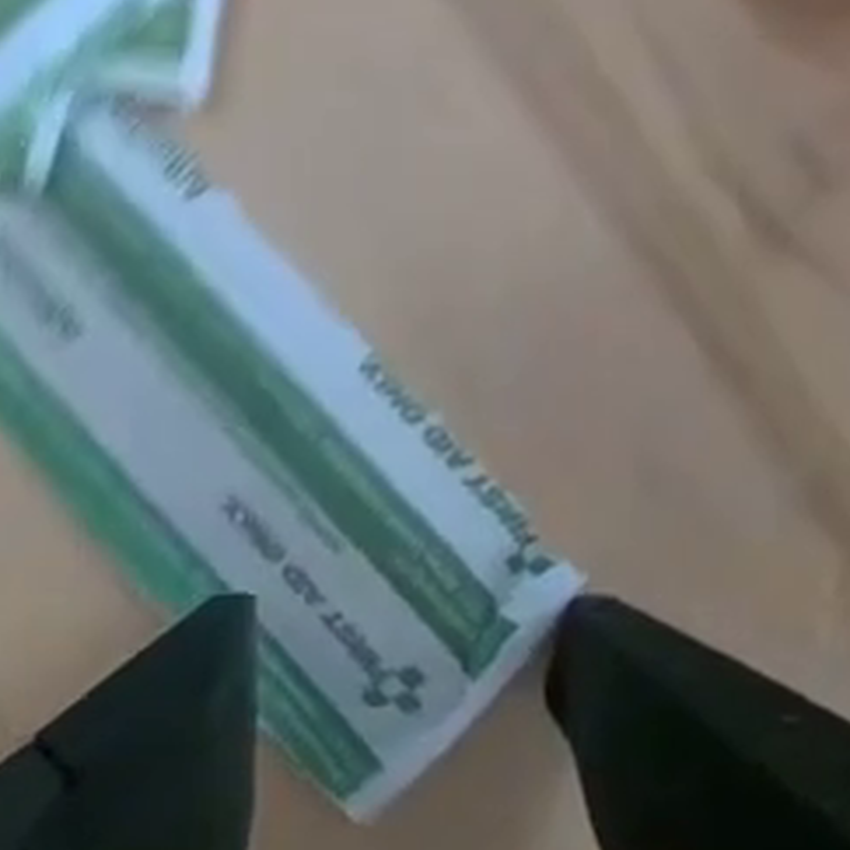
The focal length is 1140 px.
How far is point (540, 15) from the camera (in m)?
0.11
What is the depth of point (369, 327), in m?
0.12
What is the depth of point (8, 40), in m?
0.12
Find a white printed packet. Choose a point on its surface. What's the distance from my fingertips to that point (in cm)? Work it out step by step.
Where the fingertips would meet: pixel (432, 632), depth ≈ 10.9 cm
White printed packet: pixel (229, 438), depth ≈ 11.6 cm
Forward = object depth - fingertip depth = 11.6 - 10.9 = 0.7 cm
Right of the fingertips ≈ -2.0 cm
Down from the fingertips ≈ -1.9 cm
Distance = sqrt(forward^2 + right^2 + down^2) = sqrt(0.7^2 + (-2.0)^2 + (-1.9)^2) = 2.8 cm
